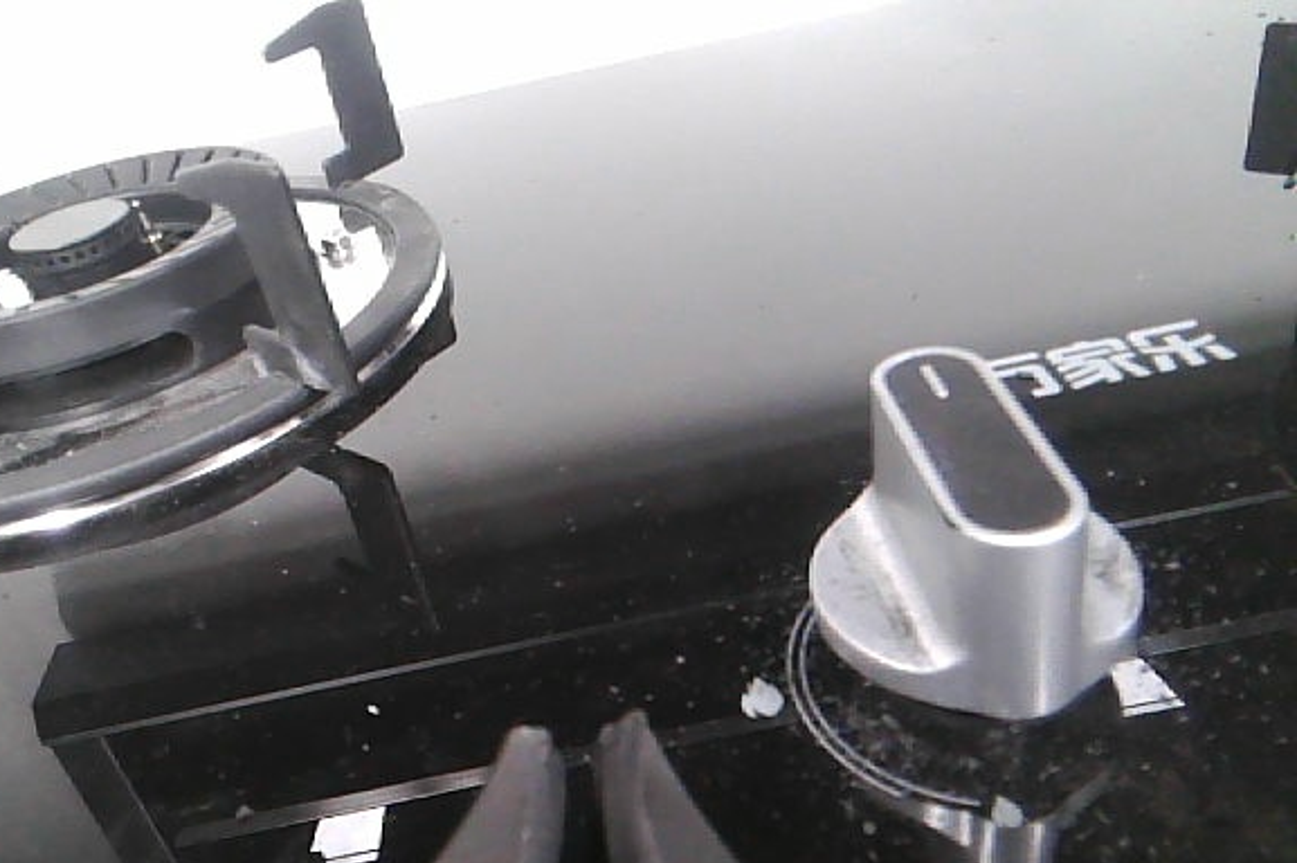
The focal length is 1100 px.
A grasp on the silver control knob requires a jaw opening of about 0.038m.
Looking through the camera, the silver control knob is about 0.131m away.
